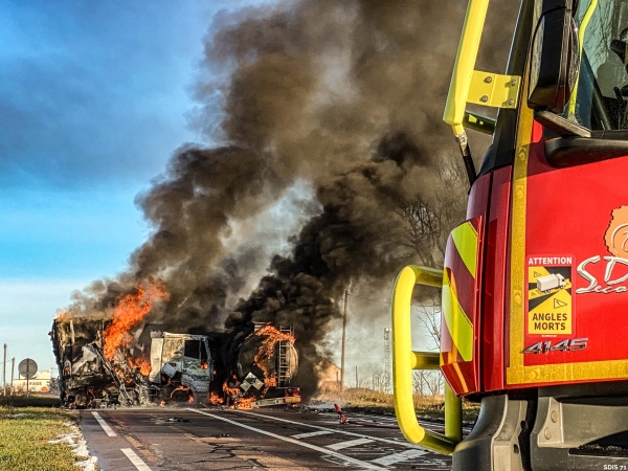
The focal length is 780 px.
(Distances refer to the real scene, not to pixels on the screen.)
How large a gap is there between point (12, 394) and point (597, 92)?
39778mm

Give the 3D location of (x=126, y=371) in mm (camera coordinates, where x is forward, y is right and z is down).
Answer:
(25141, -6094, 4396)

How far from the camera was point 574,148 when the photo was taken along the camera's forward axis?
225 centimetres

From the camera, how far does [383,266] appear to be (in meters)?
26.3

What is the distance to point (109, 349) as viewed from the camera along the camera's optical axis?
25328 mm

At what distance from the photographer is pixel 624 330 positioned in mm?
2133

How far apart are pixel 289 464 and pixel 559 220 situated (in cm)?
692

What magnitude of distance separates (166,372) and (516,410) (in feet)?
79.2

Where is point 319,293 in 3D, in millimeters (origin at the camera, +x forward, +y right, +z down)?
(28781, 214, 2157)

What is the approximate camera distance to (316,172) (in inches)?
1174

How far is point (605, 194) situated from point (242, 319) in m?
26.4

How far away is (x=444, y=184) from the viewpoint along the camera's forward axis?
74.3ft

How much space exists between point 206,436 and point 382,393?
81.7ft

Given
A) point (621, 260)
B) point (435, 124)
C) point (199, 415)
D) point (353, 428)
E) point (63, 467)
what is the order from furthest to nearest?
point (435, 124)
point (199, 415)
point (353, 428)
point (63, 467)
point (621, 260)

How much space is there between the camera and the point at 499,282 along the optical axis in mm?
2340

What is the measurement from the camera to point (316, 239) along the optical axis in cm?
2919

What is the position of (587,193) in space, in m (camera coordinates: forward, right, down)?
(2.25, 0.79, -0.12)

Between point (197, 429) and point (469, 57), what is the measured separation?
12.4 m

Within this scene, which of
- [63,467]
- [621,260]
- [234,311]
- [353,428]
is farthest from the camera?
[234,311]

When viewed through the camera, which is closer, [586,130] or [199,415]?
[586,130]

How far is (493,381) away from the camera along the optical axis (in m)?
2.31

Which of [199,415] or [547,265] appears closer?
[547,265]

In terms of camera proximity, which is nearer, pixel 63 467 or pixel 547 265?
pixel 547 265
